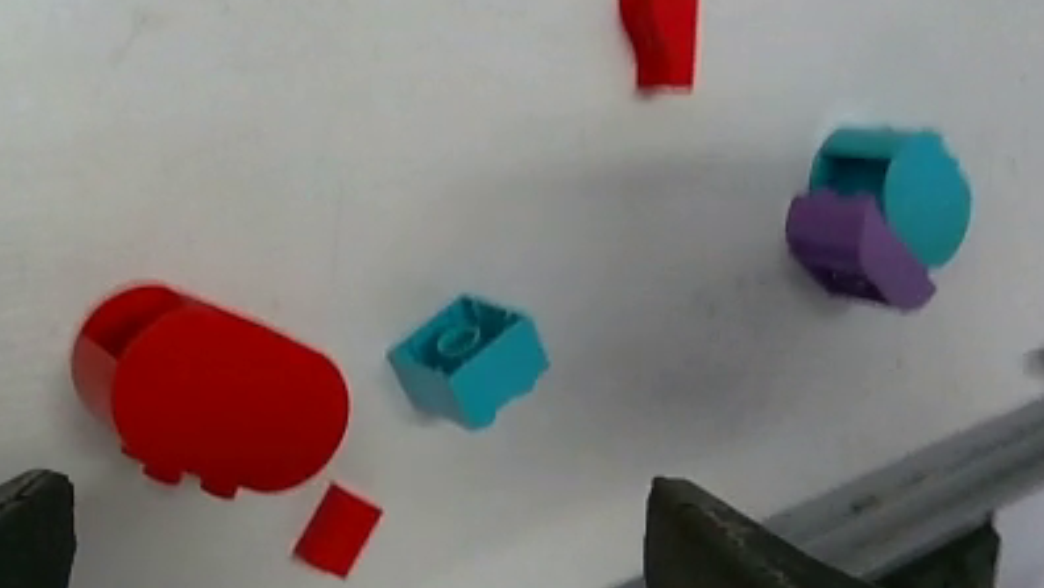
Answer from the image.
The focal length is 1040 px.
wondering how long the red round lego at x=214, y=396 is
Round it. Tell me briefly.

around 3 inches

Could you tell me whether the red round lego at x=214, y=396 would fit into a gap 0.84 inches wide? Reply YES or NO.

NO

